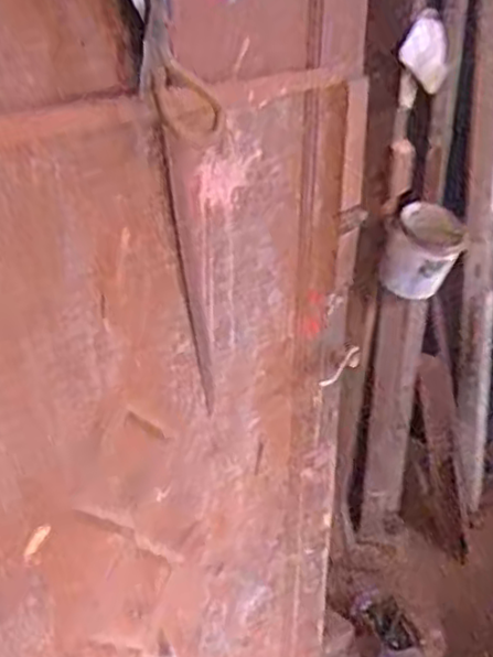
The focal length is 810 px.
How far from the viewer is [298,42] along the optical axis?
31.86 inches

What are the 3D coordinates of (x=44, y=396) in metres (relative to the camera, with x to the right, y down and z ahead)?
(-0.160, 0.054, 0.651)

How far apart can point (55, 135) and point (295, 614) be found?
30.53 inches

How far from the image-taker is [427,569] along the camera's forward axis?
2.09m

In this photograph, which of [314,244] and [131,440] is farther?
[314,244]

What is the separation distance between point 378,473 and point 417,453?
0.14 m

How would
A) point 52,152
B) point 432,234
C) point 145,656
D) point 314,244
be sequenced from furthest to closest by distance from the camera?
1. point 432,234
2. point 314,244
3. point 145,656
4. point 52,152

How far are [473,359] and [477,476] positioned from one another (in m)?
0.34

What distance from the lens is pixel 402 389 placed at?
224.9cm

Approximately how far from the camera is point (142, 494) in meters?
0.78

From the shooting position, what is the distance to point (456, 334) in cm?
220.9

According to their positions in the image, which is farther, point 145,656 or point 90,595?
point 145,656

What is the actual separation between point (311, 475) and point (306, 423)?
87 mm

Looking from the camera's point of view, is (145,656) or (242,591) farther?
(242,591)

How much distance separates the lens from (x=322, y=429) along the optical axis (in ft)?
3.43

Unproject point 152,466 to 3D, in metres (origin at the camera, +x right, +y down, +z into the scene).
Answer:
(-0.092, 0.136, 0.792)

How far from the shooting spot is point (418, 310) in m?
2.12

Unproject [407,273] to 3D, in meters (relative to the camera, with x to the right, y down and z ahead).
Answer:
(0.364, -0.123, 1.820)

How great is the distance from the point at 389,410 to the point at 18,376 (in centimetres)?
174.6

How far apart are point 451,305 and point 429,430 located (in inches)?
15.38

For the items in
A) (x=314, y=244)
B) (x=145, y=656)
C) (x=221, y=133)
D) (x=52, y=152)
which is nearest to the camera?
(x=52, y=152)

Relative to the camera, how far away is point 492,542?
2.11 metres

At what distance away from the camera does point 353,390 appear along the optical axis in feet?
7.15
